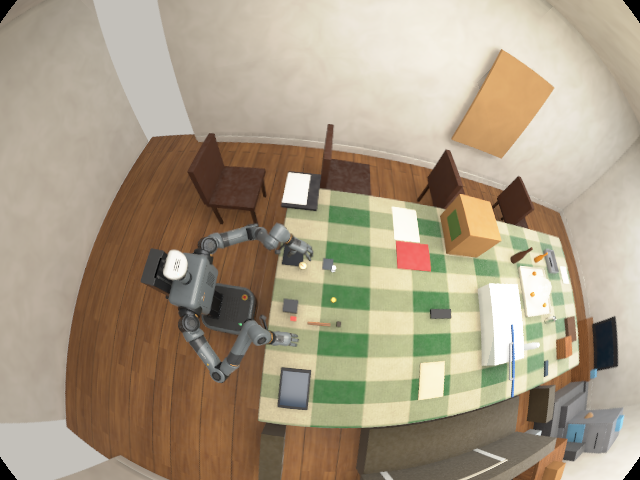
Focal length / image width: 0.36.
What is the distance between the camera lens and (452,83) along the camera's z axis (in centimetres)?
192.4

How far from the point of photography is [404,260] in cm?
160.2

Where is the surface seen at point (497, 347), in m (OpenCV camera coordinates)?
(1.273, 0.771, 1.204)

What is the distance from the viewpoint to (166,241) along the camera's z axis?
228.6 centimetres

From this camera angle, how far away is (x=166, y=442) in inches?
52.17

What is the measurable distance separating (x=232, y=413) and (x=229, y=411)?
0.109ft

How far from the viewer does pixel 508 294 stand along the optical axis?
1.392 meters

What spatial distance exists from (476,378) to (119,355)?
11.055 feet

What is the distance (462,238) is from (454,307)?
511 mm

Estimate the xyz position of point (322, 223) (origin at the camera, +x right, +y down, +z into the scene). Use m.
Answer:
(0.018, -0.119, 1.683)

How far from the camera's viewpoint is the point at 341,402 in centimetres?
115.8

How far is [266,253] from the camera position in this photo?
7.707 ft

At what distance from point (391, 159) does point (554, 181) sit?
343.1cm

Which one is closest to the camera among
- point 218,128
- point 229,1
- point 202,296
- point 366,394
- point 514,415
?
point 202,296

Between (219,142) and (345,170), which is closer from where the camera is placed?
(345,170)

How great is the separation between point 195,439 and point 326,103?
391.5 centimetres

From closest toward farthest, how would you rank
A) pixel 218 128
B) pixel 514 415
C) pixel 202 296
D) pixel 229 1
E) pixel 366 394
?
pixel 202 296
pixel 366 394
pixel 229 1
pixel 514 415
pixel 218 128

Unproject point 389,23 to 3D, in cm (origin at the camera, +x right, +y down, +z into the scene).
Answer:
(66.7, -207.9, 147.8)

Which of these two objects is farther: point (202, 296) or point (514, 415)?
point (514, 415)

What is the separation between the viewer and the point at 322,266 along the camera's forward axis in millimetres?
1530

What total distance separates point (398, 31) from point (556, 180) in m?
3.976

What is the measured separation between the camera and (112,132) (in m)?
2.115

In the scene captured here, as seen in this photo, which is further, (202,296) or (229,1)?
(229,1)
